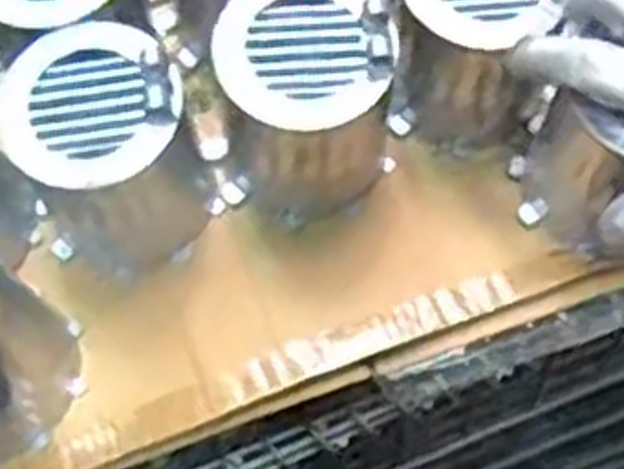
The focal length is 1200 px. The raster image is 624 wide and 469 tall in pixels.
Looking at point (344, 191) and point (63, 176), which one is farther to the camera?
point (344, 191)

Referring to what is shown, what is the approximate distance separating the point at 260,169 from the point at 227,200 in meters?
0.026

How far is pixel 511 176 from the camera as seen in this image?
26.08 inches

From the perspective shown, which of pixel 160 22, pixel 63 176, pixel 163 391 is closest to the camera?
pixel 63 176

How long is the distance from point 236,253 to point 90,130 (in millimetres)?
119

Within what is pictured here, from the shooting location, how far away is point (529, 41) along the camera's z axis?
55.2 cm

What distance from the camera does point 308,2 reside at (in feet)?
1.921

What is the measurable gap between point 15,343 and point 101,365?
0.193 ft

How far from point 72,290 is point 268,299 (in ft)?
0.353

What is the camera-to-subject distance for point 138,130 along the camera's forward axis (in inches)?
22.19

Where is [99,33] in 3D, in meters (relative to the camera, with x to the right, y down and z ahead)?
(-0.102, -0.097, 0.579)

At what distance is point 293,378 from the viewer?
0.633 meters

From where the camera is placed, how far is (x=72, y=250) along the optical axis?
66.1cm

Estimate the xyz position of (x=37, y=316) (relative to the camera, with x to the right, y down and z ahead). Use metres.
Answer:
(-0.139, 0.041, 0.612)

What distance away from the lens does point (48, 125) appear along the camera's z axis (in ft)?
1.859

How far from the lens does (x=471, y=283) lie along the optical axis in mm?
650

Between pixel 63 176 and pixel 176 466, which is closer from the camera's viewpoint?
pixel 63 176

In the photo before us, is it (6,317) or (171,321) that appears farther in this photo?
(171,321)

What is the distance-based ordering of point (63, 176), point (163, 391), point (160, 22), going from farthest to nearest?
1. point (160, 22)
2. point (163, 391)
3. point (63, 176)

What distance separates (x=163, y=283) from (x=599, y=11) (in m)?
0.264

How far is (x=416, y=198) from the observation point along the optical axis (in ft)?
2.154

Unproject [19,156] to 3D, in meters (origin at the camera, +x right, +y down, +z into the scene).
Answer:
(-0.137, -0.036, 0.562)

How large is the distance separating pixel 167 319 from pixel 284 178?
9.7 centimetres
